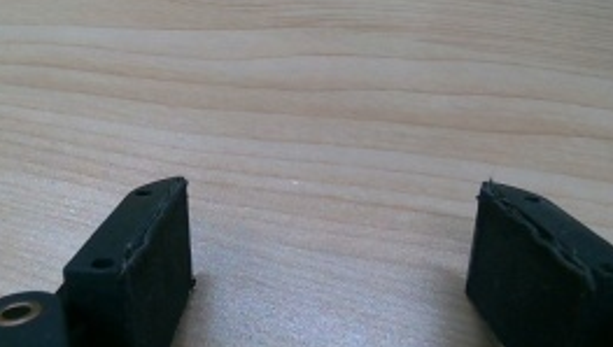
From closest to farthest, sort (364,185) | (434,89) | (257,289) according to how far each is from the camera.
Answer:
1. (257,289)
2. (364,185)
3. (434,89)

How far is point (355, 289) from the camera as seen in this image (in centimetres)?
10.5

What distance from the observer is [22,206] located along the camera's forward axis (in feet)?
0.381

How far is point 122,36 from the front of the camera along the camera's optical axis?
16.3 cm

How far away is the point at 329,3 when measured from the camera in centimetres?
18.0

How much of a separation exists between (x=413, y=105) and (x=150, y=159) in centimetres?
7.3

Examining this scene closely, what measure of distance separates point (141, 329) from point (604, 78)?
0.153 m

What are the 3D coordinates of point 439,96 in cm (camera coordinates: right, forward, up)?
(3.8, 14.8, 2.2)

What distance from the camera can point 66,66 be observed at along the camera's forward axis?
151 millimetres

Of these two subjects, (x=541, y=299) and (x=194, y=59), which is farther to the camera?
(x=194, y=59)

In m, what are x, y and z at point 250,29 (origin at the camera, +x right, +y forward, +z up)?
(-0.018, 0.167, 0.047)

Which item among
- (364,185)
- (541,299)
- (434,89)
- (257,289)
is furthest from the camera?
(434,89)

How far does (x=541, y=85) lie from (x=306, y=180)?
80 millimetres

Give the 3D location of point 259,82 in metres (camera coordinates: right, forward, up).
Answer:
(-0.014, 0.150, 0.026)

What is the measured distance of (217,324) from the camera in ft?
0.324

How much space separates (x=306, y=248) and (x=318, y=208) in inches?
0.46

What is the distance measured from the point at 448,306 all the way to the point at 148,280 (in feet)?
0.208

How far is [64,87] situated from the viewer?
0.145m

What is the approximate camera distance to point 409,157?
132 mm

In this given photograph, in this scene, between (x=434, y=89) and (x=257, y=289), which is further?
(x=434, y=89)

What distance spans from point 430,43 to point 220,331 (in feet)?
0.375

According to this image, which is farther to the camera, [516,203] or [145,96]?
[145,96]

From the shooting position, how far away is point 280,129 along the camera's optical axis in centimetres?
13.6
